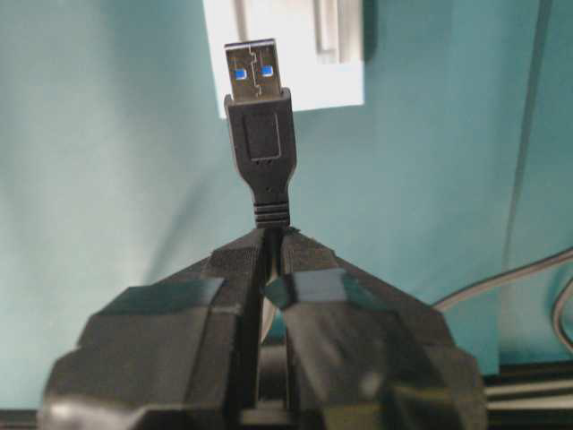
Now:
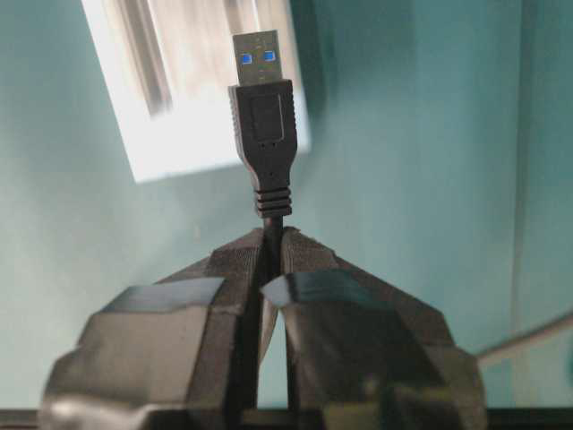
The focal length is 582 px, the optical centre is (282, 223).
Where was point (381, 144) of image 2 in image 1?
[415, 106]
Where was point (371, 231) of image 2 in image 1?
[397, 177]
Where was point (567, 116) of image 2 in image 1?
[566, 94]
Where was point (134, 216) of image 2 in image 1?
[208, 150]
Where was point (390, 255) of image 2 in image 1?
[411, 198]
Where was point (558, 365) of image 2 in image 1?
[536, 300]
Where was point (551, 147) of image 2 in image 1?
[550, 119]
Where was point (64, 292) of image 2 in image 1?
[142, 209]
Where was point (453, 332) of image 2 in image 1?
[454, 266]
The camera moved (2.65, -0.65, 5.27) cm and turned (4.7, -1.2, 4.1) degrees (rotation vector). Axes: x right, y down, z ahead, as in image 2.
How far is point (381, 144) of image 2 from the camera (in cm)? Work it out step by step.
In image 1: (415, 106)
Lens distortion: small
Without the rotation = (415, 106) rotated by (-4.7, 1.2, -4.1) degrees = (419, 145)
Shift in x = 419 - 381 = 38 px
Pixels from centre = 419 - 282 = 137 px
Depth = (focal length * move right - pixels from centre * move ahead) / shift = (582 * 2.65 - 137 * 5.27) / 38 = (1542.3 - 721.99) / 38 = 820.31 / 38 = 21.6 cm
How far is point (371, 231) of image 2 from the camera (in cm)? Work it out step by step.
In image 1: (397, 177)
Lens distortion: small
Without the rotation = (397, 177) rotated by (-4.7, 1.2, -4.1) degrees = (407, 216)
Shift in x = 407 - 371 = 36 px
Pixels from centre = 407 - 282 = 125 px
Depth = (focal length * move right - pixels from centre * move ahead) / shift = (582 * 2.65 - 125 * 5.27) / 36 = (1542.3 - 658.75) / 36 = 883.55 / 36 = 24.5 cm
